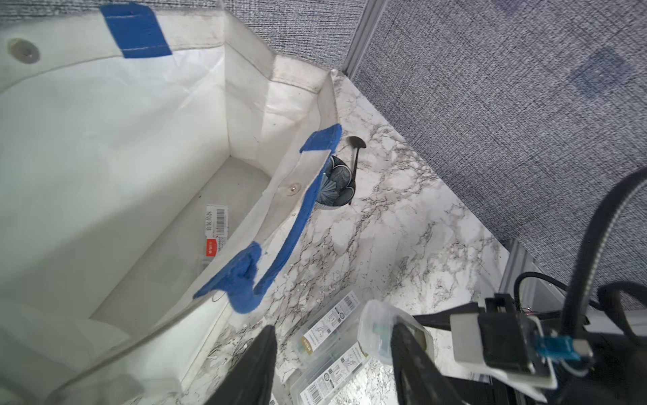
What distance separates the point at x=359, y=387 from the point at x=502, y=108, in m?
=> 0.653 metres
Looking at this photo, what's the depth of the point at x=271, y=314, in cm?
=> It's 32.5 centimetres away.
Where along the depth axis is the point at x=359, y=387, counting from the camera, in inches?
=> Depth: 12.9 inches.
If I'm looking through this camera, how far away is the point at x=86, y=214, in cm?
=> It's roughly 22.7 centimetres from the lens.
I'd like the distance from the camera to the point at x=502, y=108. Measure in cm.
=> About 56.1 centimetres.
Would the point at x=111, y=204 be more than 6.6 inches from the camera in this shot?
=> yes
